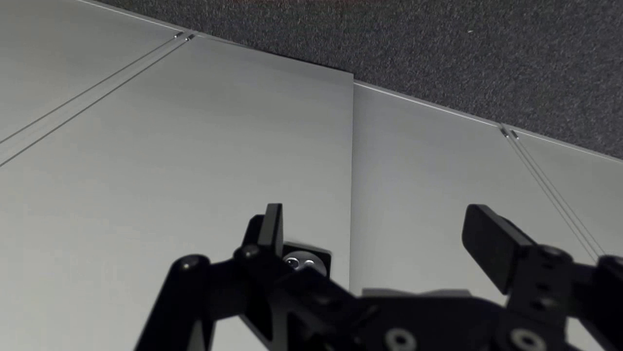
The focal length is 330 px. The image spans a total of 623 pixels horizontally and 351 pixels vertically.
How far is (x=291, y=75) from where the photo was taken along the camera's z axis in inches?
47.18

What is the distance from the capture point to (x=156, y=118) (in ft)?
2.603

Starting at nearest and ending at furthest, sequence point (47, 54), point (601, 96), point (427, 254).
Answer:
point (427, 254)
point (47, 54)
point (601, 96)

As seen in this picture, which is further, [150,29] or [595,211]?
[150,29]

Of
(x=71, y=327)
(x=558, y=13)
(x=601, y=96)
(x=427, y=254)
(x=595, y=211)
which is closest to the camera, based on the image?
(x=71, y=327)

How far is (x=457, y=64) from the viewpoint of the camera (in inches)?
50.71

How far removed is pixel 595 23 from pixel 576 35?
2.36 inches

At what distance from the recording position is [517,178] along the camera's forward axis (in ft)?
3.448

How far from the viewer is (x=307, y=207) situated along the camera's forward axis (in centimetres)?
67.1

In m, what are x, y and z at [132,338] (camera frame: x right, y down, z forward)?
(-0.215, 0.202, 0.413)

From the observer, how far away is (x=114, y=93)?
83.5 centimetres

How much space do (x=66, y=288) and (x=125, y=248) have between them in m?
0.086

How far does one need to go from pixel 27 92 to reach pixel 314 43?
0.916 metres

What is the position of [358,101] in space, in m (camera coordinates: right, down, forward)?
(0.193, -0.270, 1.228)

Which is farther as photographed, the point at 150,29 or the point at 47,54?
the point at 150,29

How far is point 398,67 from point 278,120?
25.74 inches

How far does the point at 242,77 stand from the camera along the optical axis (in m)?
1.094

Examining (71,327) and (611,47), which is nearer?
(71,327)

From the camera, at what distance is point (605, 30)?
3.830 feet

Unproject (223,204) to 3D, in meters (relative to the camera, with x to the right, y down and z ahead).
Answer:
(-0.155, 0.056, 0.624)

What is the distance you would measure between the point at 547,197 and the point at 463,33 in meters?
0.640

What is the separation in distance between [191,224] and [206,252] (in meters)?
0.066

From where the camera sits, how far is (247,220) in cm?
60.9
